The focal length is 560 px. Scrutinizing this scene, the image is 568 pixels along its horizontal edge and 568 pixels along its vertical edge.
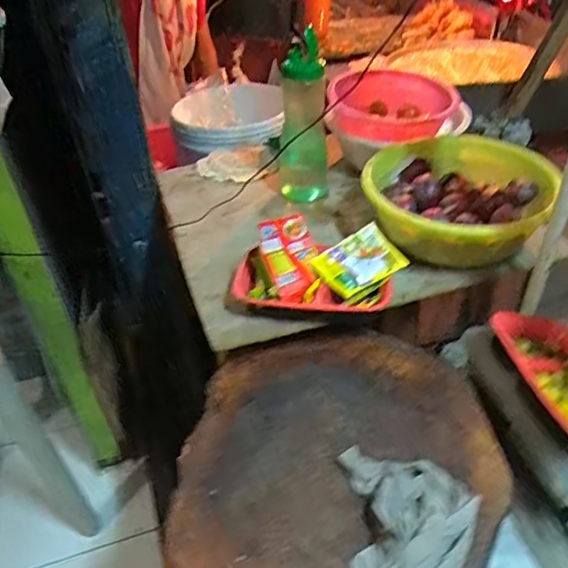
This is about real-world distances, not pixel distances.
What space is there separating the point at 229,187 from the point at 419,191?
1.351 feet

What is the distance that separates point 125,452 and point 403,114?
109.0 cm

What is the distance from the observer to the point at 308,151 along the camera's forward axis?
1.04m

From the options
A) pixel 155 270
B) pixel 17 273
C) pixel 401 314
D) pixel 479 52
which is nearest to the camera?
pixel 401 314

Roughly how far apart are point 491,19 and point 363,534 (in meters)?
1.73

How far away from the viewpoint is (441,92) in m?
1.10

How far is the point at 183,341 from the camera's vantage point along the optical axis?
4.647ft

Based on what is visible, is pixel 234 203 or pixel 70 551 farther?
pixel 70 551

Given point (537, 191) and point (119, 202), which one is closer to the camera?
point (537, 191)

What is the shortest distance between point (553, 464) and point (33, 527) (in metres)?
1.27

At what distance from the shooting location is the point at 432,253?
0.83 m

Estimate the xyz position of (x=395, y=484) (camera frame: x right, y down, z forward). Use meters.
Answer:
(0.123, 0.221, 0.618)

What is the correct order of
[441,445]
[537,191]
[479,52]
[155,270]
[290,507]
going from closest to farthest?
[290,507], [441,445], [537,191], [155,270], [479,52]

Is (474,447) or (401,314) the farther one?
(401,314)

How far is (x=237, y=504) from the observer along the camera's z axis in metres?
0.63

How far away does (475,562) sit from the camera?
0.57m

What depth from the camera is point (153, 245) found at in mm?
1187

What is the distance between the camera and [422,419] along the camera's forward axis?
0.71 meters

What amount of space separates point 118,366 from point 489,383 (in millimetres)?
957

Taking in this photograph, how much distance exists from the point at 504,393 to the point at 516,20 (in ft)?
4.52

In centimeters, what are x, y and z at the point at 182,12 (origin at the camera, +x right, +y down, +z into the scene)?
(-32.2, -86.5, 178.1)

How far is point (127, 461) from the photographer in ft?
4.87

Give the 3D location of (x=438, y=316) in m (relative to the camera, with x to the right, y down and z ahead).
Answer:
(0.267, 0.056, 0.968)
